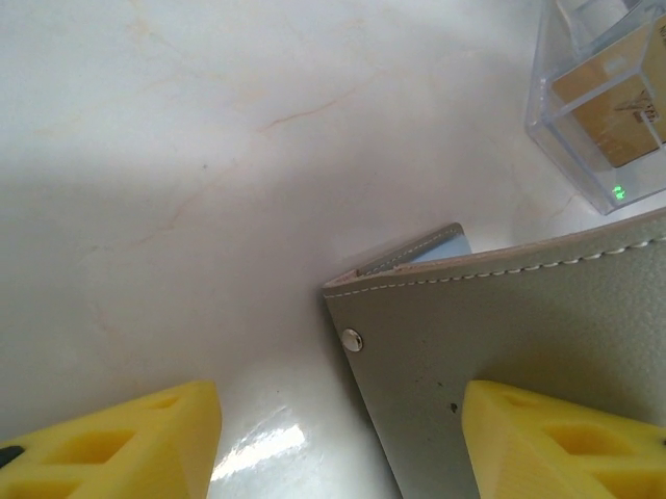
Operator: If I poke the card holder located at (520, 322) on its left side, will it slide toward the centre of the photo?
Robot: no
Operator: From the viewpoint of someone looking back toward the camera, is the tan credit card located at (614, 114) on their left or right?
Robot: left
